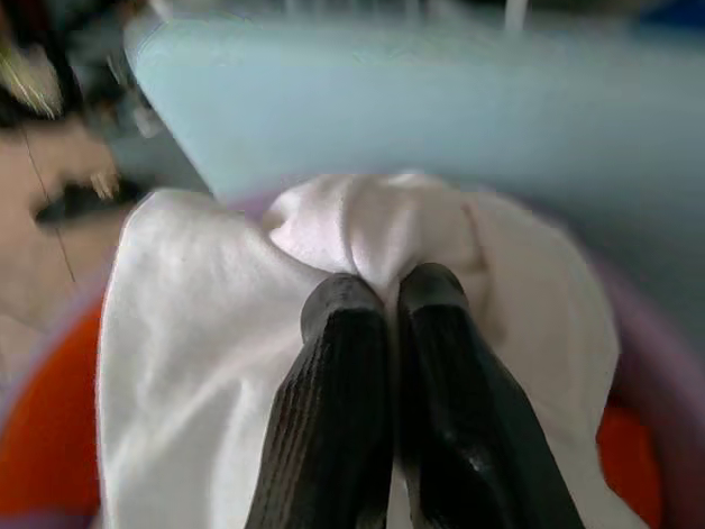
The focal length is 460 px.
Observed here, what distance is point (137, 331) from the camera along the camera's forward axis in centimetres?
11.9

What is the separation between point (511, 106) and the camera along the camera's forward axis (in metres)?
0.17

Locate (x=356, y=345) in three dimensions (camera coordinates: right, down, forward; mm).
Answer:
(1, 12, 68)

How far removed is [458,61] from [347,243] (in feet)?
0.38

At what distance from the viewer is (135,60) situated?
0.800 ft

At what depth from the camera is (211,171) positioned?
0.947ft

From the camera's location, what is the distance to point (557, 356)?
0.12 meters

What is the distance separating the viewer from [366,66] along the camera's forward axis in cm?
18.6

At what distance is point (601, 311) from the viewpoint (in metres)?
0.14

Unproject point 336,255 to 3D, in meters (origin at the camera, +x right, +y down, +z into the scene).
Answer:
(-0.003, -0.002, 0.092)

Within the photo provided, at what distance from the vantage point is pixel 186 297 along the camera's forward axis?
0.12 metres

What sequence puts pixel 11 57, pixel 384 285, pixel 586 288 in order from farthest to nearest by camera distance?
pixel 11 57
pixel 586 288
pixel 384 285

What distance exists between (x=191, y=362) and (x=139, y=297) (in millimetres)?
23

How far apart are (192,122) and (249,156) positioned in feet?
0.12

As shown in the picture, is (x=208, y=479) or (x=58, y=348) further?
(x=58, y=348)

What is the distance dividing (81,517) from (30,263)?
0.94 meters

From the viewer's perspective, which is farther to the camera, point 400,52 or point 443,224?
point 400,52

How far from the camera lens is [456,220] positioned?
10.6cm

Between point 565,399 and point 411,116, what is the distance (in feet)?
0.42

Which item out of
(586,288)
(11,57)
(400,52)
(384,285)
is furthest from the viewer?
(11,57)

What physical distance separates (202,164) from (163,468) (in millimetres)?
214

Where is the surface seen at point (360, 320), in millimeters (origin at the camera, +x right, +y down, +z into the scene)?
(1, 9, 72)

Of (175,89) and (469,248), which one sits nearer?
(469,248)
